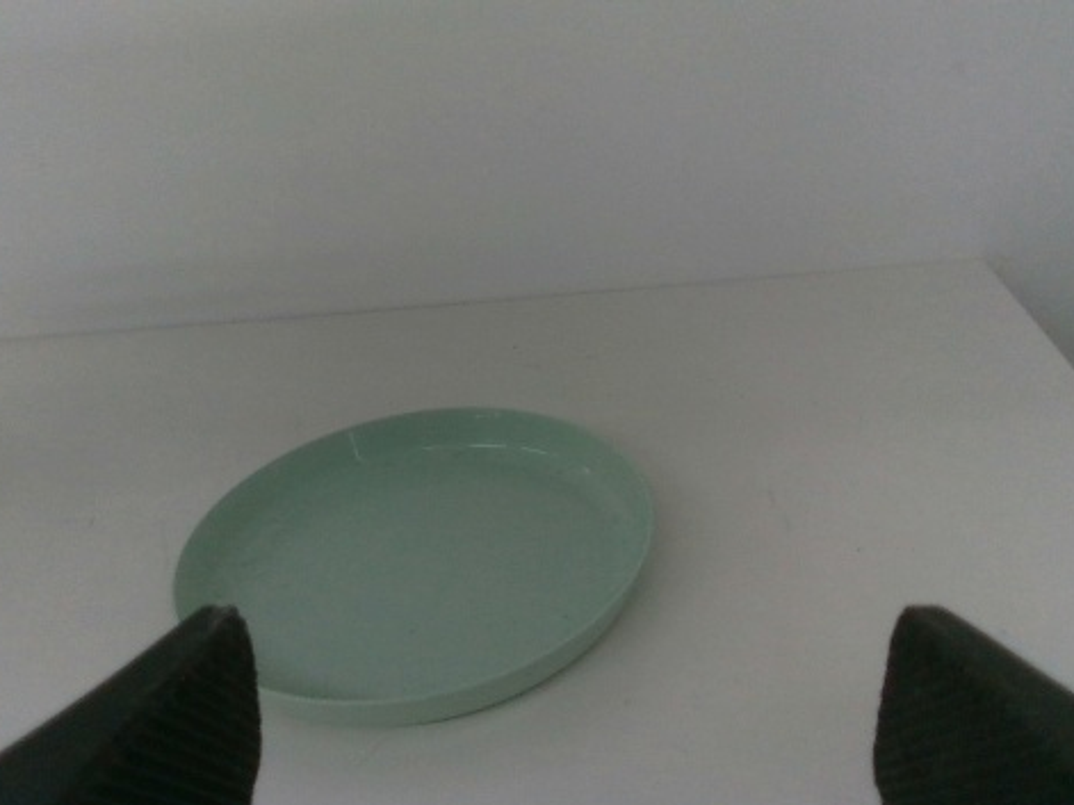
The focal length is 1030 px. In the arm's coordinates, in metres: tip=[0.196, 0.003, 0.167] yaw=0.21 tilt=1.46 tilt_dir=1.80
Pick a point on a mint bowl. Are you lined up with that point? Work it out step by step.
Mint bowl: pixel (422, 559)
Going straight down, the gripper lands: below the picture
Error right in the picture ~ -0.061 m
Error up in the picture ~ 0.247 m
Picture right, in the arm's axes = (cos(yaw), sin(yaw)) = (cos(0.21), sin(0.21)) = (0.978, 0.208)
Picture up, in the arm's axes = (-sin(yaw), cos(yaw)) = (-0.208, 0.978)
Move = error right * picture right + error up * picture up = -0.061 * (0.978, 0.208) + 0.247 * (-0.208, 0.978) = (-0.111, 0.229) m
Target = tip + move = (0.196, 0.003) + (-0.111, 0.229) = (0.085, 0.232) m
Distance to move = sqrt((-0.111)**2 + 0.229**2) = 0.254 m
Lined up (within 0.02 m)? 0.254 >= 0.02, so no
